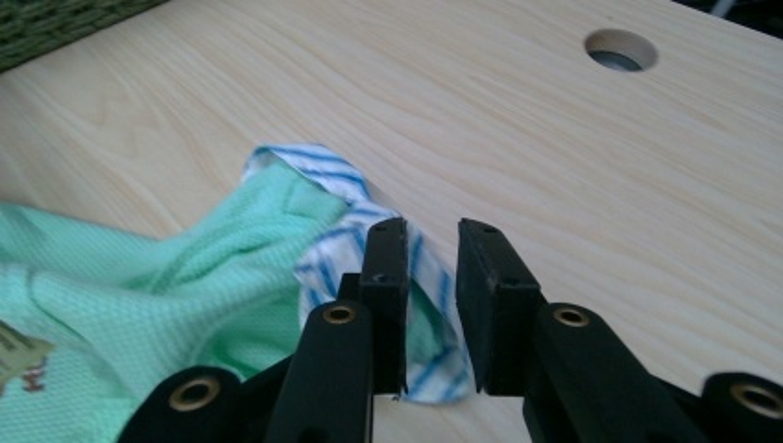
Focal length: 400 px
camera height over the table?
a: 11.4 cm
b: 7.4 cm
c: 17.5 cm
c

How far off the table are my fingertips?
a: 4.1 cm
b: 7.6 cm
b

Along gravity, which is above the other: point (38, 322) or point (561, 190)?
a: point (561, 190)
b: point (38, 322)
b

